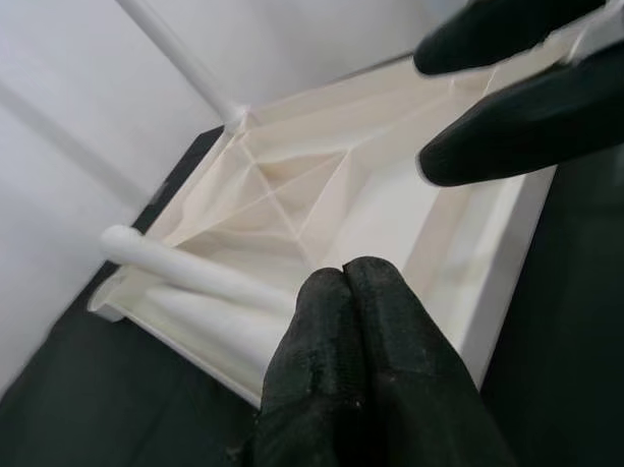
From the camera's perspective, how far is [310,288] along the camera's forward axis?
0.270 feet

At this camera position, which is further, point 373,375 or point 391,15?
point 391,15

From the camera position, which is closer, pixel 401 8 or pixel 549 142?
pixel 549 142

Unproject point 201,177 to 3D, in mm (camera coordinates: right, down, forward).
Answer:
(-112, -56, 421)

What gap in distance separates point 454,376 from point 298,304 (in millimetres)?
31

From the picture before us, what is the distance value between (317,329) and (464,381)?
2.4cm

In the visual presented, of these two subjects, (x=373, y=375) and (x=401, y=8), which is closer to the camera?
(x=373, y=375)

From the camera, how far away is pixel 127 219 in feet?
2.387

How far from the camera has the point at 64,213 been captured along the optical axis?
66.6 cm

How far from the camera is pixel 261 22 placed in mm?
868

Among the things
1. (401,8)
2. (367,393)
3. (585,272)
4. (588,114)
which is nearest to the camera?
(367,393)

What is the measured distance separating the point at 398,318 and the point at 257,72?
87.9cm

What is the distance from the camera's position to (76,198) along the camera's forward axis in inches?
26.62

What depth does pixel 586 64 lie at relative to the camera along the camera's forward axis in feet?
0.333

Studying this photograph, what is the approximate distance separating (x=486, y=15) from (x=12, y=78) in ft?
2.319

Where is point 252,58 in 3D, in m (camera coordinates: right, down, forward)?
(-0.122, -0.362, 0.859)

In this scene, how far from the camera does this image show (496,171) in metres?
0.119

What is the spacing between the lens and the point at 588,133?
98 millimetres

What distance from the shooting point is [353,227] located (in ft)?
0.940

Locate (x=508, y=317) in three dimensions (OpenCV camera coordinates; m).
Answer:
(0.098, 0.042, 0.204)

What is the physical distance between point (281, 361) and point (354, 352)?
0.012 meters

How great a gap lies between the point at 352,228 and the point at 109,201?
1.848 ft

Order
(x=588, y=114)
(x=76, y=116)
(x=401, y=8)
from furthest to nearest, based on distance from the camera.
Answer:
(x=401, y=8), (x=76, y=116), (x=588, y=114)
